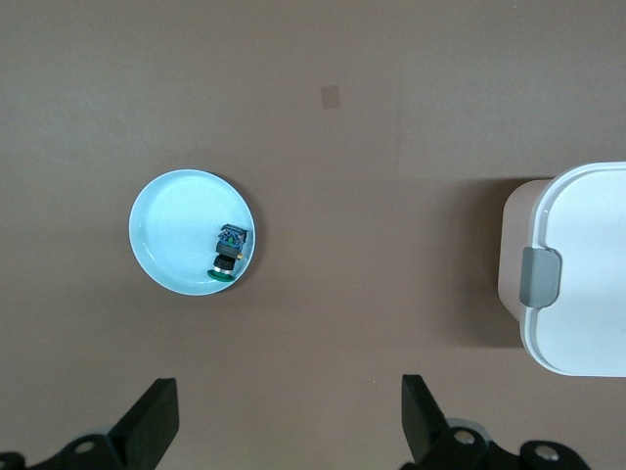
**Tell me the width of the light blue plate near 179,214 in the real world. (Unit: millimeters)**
185

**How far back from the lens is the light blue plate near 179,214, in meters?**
0.558

